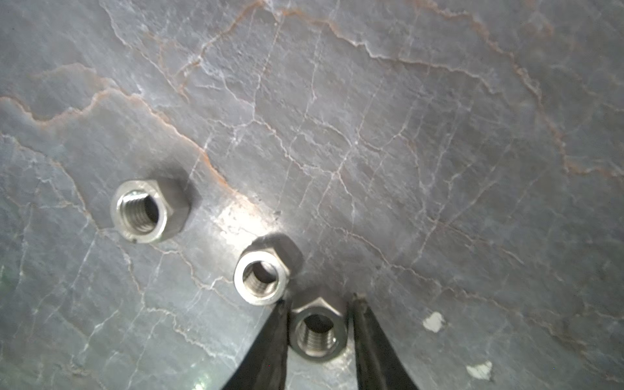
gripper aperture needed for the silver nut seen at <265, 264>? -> It measures about 2.2 centimetres.
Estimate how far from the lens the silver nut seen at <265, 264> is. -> 9.5 centimetres or so.
